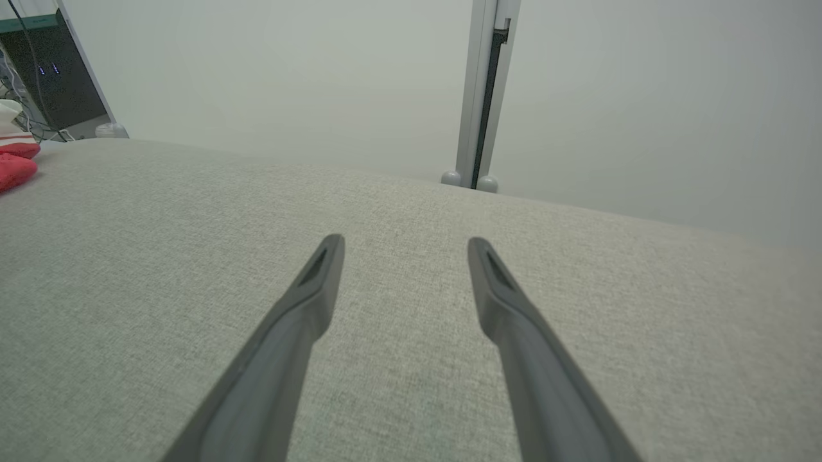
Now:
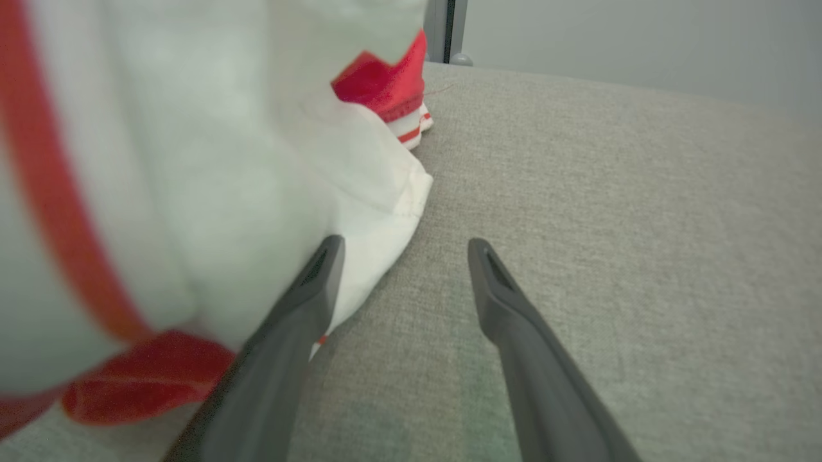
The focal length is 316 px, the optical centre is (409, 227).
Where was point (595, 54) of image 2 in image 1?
[606, 184]
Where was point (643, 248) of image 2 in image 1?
[659, 362]
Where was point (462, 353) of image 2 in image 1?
[515, 441]
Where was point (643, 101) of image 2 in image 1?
[650, 233]
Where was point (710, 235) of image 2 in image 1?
[716, 354]
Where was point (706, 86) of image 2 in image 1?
[711, 214]
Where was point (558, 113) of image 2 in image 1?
[579, 241]
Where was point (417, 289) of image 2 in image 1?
[475, 382]
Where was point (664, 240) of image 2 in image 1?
[676, 357]
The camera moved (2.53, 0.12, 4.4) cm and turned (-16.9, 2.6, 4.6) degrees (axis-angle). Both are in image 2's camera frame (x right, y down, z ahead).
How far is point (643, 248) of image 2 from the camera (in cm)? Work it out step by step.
In image 1: (659, 362)
Lens distortion: too large to triangulate
Estimated depth ≈ 13.5 cm
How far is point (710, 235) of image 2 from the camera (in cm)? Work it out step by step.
In image 1: (716, 354)
Lens distortion: too large to triangulate
Estimated depth ≈ 14.0 cm
